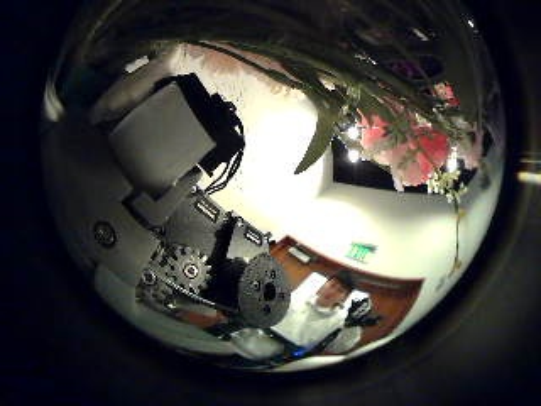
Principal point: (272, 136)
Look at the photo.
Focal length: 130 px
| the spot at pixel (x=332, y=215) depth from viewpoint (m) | 1.56 |
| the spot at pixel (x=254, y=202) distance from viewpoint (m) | 1.26 |
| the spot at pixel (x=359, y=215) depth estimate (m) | 1.41 |
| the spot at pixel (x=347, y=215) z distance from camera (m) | 1.48 |
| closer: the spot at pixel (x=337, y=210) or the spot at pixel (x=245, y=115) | spot at pixel (x=245, y=115) |
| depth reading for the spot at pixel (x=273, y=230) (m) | 1.41 |
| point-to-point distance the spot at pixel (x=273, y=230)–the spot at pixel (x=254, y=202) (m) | 0.57 |
